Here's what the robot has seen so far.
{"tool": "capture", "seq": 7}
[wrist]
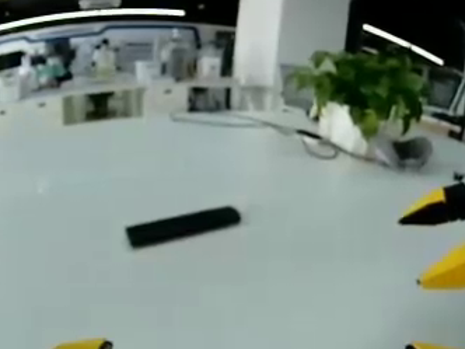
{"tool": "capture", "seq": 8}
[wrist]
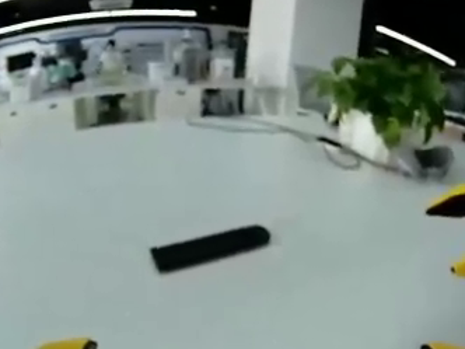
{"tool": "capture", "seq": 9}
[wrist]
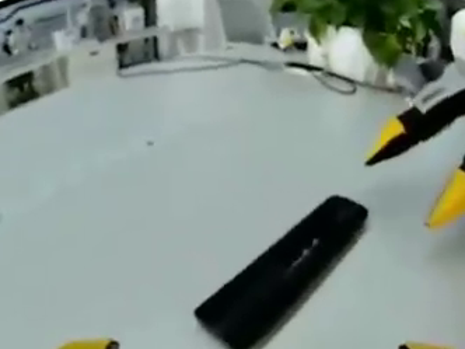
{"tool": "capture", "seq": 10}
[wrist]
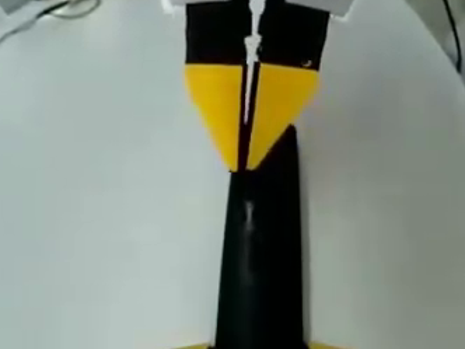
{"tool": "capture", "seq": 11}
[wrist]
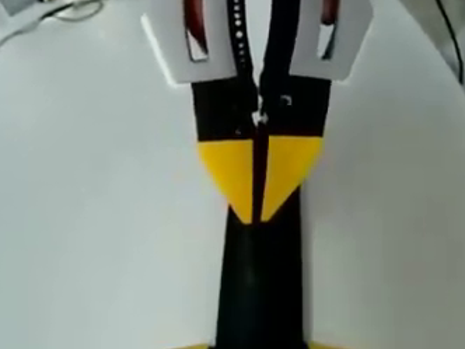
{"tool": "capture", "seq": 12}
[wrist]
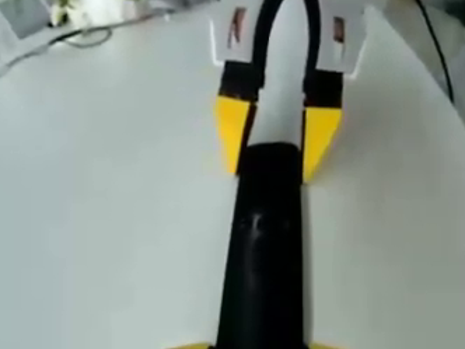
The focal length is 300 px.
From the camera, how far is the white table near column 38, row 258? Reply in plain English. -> The white table near column 38, row 258 lies at roughly 17.1 centimetres from the camera.
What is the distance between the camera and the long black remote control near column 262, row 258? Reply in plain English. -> From the viewpoint of this photo, the long black remote control near column 262, row 258 is 13.4 centimetres away.
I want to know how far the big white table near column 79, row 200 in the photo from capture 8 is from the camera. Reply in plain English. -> From the lens, the big white table near column 79, row 200 in the photo from capture 8 is about 47.0 centimetres away.
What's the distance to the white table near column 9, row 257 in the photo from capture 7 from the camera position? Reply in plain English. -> The distance between the lens and the white table near column 9, row 257 in the photo from capture 7 is 28.5 centimetres.
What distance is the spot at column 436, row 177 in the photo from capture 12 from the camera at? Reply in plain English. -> The spot at column 436, row 177 in the photo from capture 12 lies at roughly 18.1 centimetres from the camera.
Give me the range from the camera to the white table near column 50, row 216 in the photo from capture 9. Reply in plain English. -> The distance between the camera and the white table near column 50, row 216 in the photo from capture 9 comes out to 25.5 centimetres.
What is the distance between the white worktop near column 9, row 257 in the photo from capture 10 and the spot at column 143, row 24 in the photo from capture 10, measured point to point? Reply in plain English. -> The distance separating the white worktop near column 9, row 257 in the photo from capture 10 and the spot at column 143, row 24 in the photo from capture 10 is roughly 31.6 centimetres.
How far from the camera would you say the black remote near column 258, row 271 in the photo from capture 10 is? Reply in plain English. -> The black remote near column 258, row 271 in the photo from capture 10 sits 13.1 centimetres from the camera.
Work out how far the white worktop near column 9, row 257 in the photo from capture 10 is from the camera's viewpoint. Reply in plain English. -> The camera sees the white worktop near column 9, row 257 in the photo from capture 10 at a depth of 17.0 centimetres.
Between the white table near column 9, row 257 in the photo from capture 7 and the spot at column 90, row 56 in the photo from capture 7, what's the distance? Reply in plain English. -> As the crow flies, the white table near column 9, row 257 in the photo from capture 7 to the spot at column 90, row 56 in the photo from capture 7 is 476.1 centimetres.
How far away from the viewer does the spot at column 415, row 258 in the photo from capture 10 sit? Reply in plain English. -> Relative to the camera, the spot at column 415, row 258 in the photo from capture 10 sits at a depth of 13.3 centimetres.
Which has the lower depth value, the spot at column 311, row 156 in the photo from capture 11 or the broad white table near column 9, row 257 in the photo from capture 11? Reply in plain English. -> Measured from the camera, the closer of the spot at column 311, row 156 in the photo from capture 11 and the broad white table near column 9, row 257 in the photo from capture 11 is the spot at column 311, row 156 in the photo from capture 11.
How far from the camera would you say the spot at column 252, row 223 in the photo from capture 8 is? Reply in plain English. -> The spot at column 252, row 223 in the photo from capture 8 sits 42.4 centimetres from the camera.
